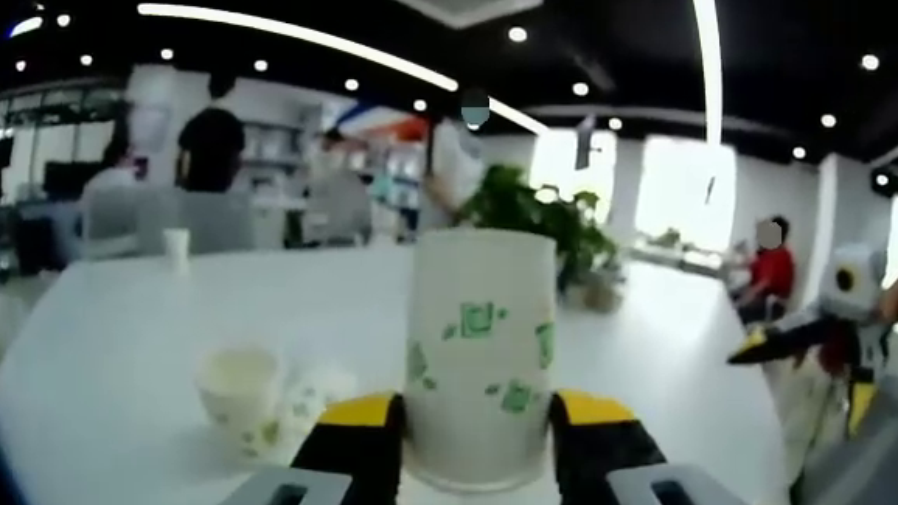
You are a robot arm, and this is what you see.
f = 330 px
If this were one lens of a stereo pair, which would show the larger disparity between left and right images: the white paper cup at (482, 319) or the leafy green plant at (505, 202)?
the white paper cup

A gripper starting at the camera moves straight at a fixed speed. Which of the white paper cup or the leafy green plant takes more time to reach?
the leafy green plant

